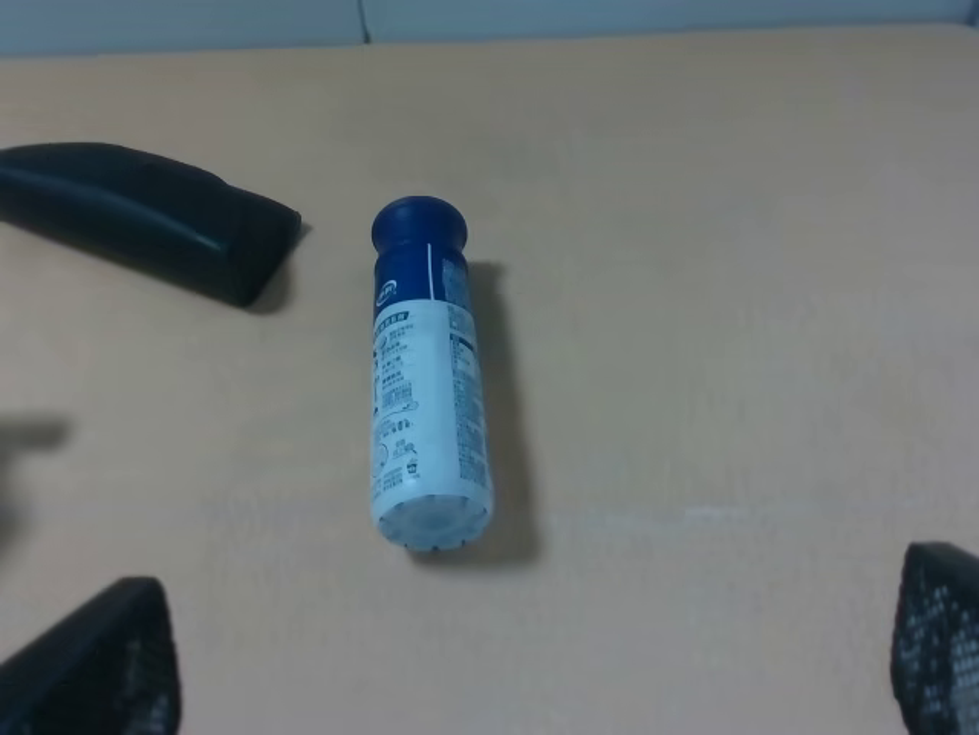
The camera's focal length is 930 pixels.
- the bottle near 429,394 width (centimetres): 4.8
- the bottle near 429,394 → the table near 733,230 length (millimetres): 249
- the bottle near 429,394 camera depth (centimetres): 38.7
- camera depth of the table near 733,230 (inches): 21.5
